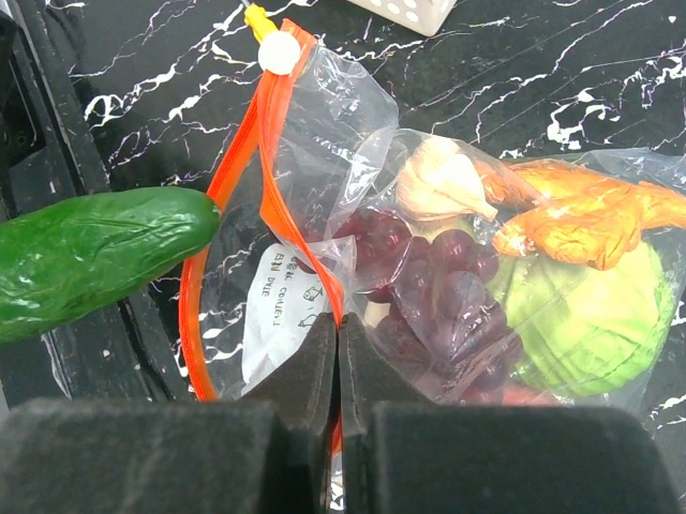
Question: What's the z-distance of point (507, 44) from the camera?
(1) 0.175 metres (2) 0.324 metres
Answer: 2

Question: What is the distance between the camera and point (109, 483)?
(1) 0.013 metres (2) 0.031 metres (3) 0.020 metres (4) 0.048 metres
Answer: 2

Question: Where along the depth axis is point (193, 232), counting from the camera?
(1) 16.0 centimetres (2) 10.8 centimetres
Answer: 1

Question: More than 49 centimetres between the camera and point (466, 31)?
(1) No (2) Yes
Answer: 1

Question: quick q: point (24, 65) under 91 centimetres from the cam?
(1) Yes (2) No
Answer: 1

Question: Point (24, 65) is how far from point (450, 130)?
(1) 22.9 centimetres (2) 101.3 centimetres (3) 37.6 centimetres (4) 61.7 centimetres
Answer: 3

